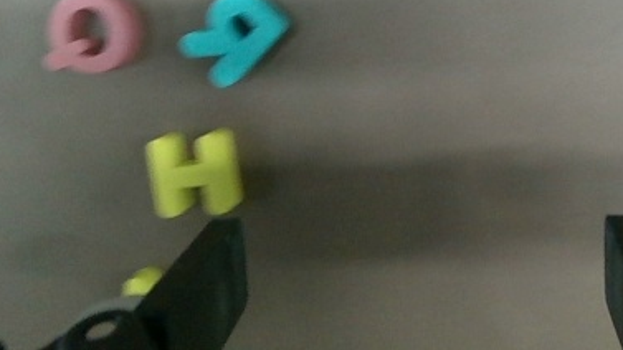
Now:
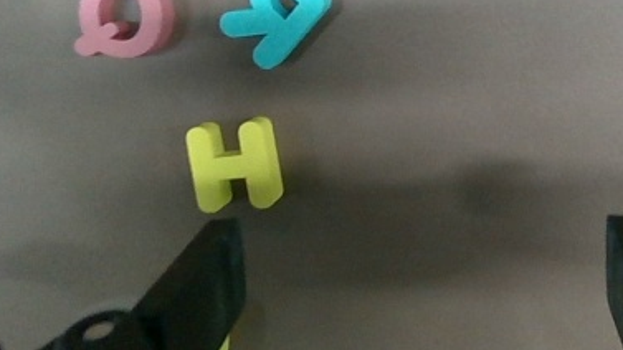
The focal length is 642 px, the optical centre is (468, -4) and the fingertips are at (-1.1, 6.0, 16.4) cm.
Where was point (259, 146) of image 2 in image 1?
[219, 156]
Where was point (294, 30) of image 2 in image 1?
[252, 51]
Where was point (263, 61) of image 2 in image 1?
[221, 80]
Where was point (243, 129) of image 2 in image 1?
[203, 140]
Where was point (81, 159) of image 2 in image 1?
[51, 164]
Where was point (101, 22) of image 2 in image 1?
[69, 39]
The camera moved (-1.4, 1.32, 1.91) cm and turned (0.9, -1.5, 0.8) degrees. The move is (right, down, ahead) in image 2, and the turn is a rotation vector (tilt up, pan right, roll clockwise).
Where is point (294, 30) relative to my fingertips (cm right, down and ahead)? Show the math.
Same point in image 1: (252, 51)
Lens distortion: small
Corrected for the turn = (252, 51) rotated by (-0.9, 1.5, -0.8) degrees = (271, 64)
Disparity in y = 64 - 30 = 34 px
Pixels from centre = 64 - (-4) = 68 px
Depth = (focal length * move down - pixels from centre * move ahead) / disparity = (642 * 1.32 - 68 * 1.91) / 34 = (847.44 - 129.88) / 34 = 717.56 / 34 = 21.1 cm
Right of the camera = (x - centre x) * depth / focal length = (294 - 468) * 21.1 / 642 = -5.7 cm
Down from the camera = (y - centre y) * depth / focal length = (30 - (-4)) * 21.1 / 642 = 1.1 cm
Offset = (right, down, depth) - fingertips = (-5.7, 1.1, 21.1) - (-1.1, 6.0, 16.4) = (-4.6, -4.9, 4.7) cm
Would the fingertips close on that exact spot? no
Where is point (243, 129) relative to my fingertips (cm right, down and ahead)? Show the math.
Same point in image 1: (203, 140)
Lens distortion: small
Corrected for the turn = (203, 140) rotated by (-0.9, 1.5, -0.8) degrees = (224, 153)
Disparity in y = 153 - 129 = 24 px
Pixels from centre = 153 - (-4) = 157 px
Depth = (focal length * move down - pixels from centre * move ahead) / disparity = (642 * 1.32 - 157 * 1.91) / 24 = (847.44 - 299.87) / 24 = 547.57 / 24 = 22.8 cm
Right of the camera = (x - centre x) * depth / focal length = (243 - 468) * 22.8 / 642 = -8.0 cm
Down from the camera = (y - centre y) * depth / focal length = (129 - (-4)) * 22.8 / 642 = 4.7 cm
Offset = (right, down, depth) - fingertips = (-8.0, 4.7, 22.8) - (-1.1, 6.0, 16.4) = (-6.9, -1.3, 6.4) cm
Would the fingertips close on that exact spot? no
